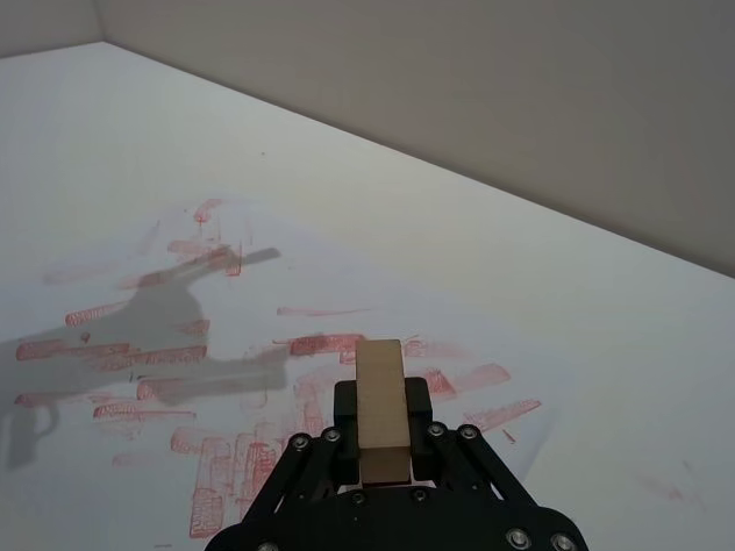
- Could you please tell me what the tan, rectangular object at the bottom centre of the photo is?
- It is a block that looks like wood, held between the gripper's jaws.
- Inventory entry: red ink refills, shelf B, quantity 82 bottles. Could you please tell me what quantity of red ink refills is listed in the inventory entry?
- The entry lists 82 bottles of red ink refills.
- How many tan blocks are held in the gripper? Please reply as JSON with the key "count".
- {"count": 1}
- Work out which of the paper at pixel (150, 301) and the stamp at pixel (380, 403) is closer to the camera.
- The stamp
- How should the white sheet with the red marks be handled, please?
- Lift it gently by a clean edge.
